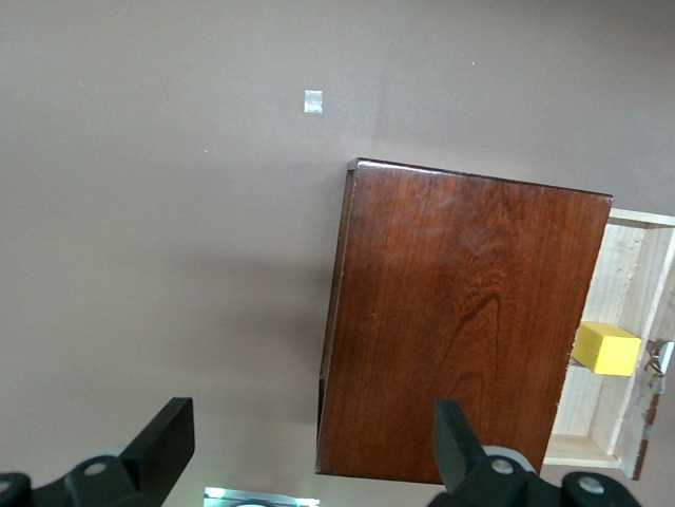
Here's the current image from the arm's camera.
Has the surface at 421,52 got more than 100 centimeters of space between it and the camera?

No

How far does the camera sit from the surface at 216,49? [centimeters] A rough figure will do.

Its depth is about 55 centimeters.

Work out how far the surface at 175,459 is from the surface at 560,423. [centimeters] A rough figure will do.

Somewhere around 57 centimeters.

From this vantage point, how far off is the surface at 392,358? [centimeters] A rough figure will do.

Around 43 centimeters.

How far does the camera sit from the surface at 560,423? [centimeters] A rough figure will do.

Looks like 55 centimeters.

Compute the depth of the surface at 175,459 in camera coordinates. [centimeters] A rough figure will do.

Somewhere near 14 centimeters.

